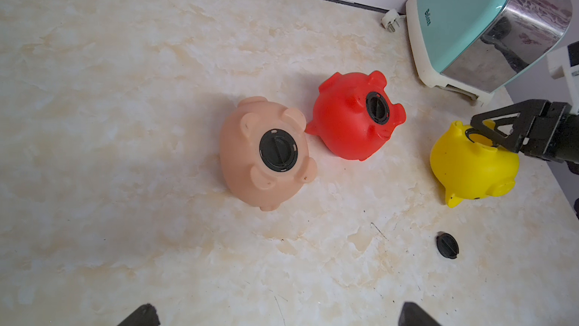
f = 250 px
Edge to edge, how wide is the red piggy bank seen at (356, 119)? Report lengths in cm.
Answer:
about 11.5 centimeters
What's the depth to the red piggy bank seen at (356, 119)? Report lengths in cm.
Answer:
about 32.0 centimeters
